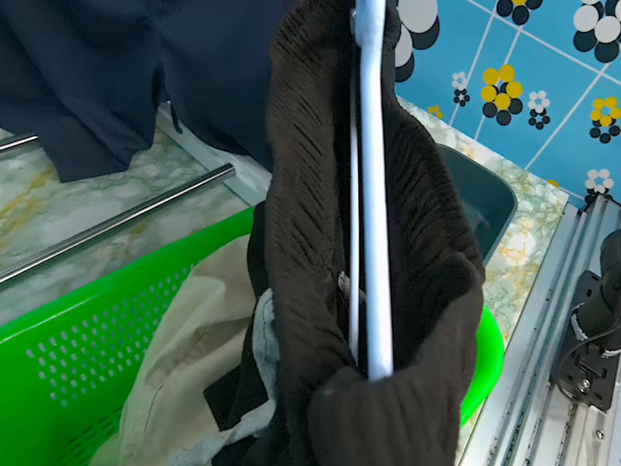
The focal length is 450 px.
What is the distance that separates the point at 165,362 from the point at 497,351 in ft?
0.90

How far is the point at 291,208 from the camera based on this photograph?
10.1 cm

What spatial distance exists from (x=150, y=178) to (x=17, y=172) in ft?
0.45

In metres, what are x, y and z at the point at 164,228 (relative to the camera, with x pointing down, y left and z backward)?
(-0.004, 0.161, -0.552)

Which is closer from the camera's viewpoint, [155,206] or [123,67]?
[123,67]

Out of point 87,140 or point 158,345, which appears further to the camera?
point 87,140

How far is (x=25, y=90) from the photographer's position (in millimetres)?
567

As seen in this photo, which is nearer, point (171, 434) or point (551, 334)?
point (171, 434)

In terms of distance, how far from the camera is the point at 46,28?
1.643 ft

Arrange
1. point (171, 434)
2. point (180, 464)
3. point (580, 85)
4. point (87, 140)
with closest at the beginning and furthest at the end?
point (180, 464)
point (171, 434)
point (87, 140)
point (580, 85)

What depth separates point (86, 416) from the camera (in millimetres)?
395

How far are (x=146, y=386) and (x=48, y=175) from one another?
0.33 meters

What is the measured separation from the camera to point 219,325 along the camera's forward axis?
0.37 meters

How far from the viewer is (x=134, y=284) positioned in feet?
1.26

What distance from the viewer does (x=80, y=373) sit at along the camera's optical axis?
0.38 meters

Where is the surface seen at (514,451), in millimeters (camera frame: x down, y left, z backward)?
(208, -210, -429)

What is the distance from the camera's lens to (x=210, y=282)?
387 millimetres

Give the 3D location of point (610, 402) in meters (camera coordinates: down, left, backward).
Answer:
(0.180, -0.340, -0.463)

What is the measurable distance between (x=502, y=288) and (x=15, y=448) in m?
0.52

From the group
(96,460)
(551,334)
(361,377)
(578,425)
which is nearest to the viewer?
(361,377)

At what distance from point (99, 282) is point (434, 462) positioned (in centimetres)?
35.1

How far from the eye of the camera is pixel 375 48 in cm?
10.2

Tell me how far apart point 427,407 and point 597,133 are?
2.641 ft
